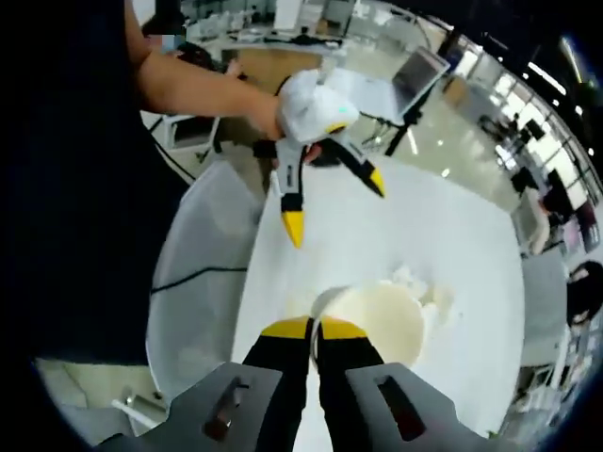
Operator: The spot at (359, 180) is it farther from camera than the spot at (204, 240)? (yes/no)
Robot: Yes
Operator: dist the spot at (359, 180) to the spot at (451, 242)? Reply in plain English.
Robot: As the crow flies, the spot at (359, 180) to the spot at (451, 242) is 14.0 in.
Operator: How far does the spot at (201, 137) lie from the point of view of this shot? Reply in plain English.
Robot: The z-distance from the camera to the spot at (201, 137) is 34.3 in.
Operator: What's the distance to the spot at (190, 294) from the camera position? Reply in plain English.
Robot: The spot at (190, 294) has a depth from the camera of 11.4 in.
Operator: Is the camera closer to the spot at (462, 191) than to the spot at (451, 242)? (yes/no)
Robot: No
